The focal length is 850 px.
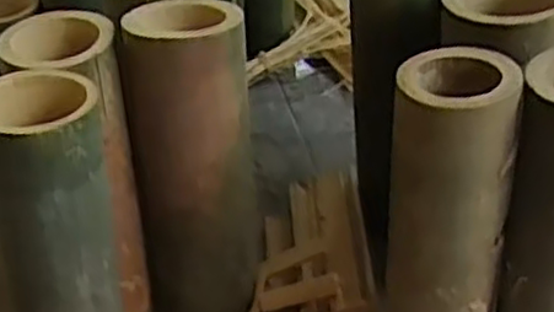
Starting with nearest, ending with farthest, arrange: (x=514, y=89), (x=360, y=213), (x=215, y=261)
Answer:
(x=514, y=89) < (x=215, y=261) < (x=360, y=213)

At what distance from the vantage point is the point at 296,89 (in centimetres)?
112.1

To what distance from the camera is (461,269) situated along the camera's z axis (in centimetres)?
59.9

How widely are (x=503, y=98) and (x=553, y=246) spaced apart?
0.122 m

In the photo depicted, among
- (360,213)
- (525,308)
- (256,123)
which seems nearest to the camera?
(525,308)

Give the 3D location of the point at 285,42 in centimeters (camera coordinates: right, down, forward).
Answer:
(1.1, -15.2, 113.9)

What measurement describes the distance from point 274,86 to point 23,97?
57.5 centimetres

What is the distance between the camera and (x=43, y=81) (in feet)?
1.911

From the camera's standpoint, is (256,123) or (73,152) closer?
(73,152)

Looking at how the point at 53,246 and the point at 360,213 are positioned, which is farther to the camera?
the point at 360,213

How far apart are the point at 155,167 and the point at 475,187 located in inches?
10.27

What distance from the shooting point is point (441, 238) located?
0.579 meters

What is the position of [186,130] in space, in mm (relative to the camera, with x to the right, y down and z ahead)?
(-71, -20, 655)

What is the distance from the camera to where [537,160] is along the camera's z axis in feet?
1.846

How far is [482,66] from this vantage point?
566mm

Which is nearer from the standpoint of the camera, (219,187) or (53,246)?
(53,246)

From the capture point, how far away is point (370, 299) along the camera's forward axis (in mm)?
730

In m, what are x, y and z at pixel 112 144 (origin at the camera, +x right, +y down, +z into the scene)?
(-0.129, -0.009, 0.660)

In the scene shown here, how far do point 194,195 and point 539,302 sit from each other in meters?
0.276

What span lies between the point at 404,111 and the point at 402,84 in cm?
1.8

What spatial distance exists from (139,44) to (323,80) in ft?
1.810

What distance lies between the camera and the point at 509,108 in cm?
53.6

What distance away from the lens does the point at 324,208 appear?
0.869 meters
